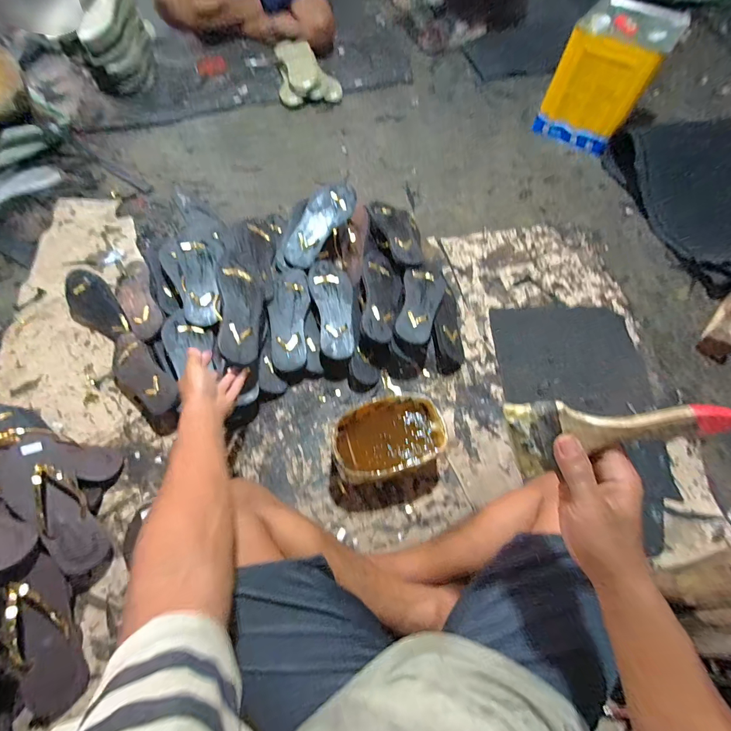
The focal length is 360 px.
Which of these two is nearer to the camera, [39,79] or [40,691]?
[40,691]

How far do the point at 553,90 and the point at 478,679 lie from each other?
4.597ft

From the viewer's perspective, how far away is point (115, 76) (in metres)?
1.121

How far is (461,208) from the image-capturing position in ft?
3.345

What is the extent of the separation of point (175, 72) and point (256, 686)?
1.719 m

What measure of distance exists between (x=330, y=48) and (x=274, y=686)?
1778mm

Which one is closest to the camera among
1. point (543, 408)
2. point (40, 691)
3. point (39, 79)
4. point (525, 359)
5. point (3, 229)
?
point (543, 408)

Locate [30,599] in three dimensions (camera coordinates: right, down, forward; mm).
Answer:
(-478, 333, 491)

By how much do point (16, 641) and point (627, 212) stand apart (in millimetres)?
1525

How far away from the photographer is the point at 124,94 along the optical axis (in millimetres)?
1175

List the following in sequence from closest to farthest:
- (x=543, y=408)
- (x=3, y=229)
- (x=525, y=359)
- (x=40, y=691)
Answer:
(x=543, y=408) < (x=40, y=691) < (x=525, y=359) < (x=3, y=229)

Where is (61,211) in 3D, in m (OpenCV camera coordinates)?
(-0.808, -0.409, 0.938)

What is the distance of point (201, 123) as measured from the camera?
1152mm

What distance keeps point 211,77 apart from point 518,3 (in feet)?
4.002

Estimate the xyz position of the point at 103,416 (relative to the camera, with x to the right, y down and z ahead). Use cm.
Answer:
(-52.7, 10.3, 70.6)

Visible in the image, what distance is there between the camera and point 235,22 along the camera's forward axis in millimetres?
1266

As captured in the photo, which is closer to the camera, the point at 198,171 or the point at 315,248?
the point at 315,248

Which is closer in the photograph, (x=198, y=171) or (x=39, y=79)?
(x=198, y=171)

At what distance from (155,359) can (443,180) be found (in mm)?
894

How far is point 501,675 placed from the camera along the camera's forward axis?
0.400 metres

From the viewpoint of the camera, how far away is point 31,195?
0.949m

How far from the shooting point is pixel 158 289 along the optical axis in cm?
78.4

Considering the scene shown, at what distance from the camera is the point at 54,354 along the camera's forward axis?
0.754 m
